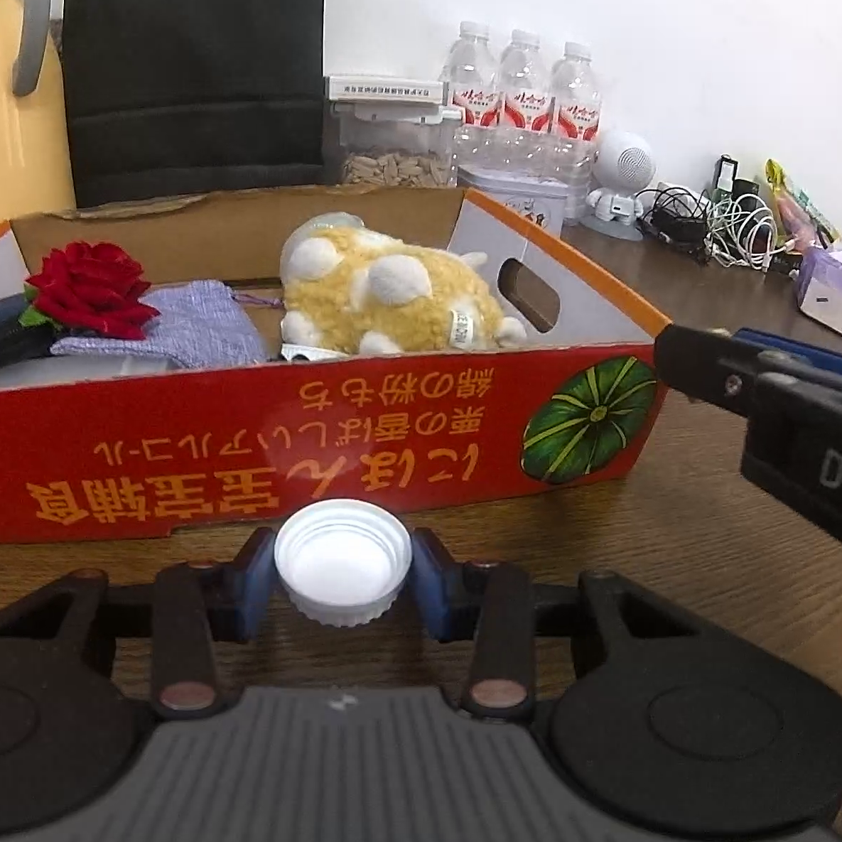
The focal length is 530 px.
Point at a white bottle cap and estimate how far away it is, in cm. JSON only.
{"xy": [342, 556], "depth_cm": 13.4}
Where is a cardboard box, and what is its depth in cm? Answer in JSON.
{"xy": [160, 452], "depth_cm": 15.2}
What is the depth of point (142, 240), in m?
0.33
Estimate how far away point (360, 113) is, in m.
0.41
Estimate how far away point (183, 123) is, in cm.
42.5
